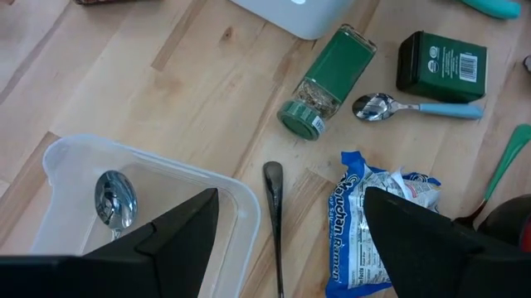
Question: Based on this photo, what's the distance between the green spice jar at (319, 86) and the blue-and-white snack bag at (353, 236) (inches)? Number only.
Answer: 5.2

Question: For my lab report, what is the width of the green box (inches)? Number only.
Answer: 3.5

Question: What's the z-distance of the green box from the camera (inches)? Number only.
Answer: 10.8

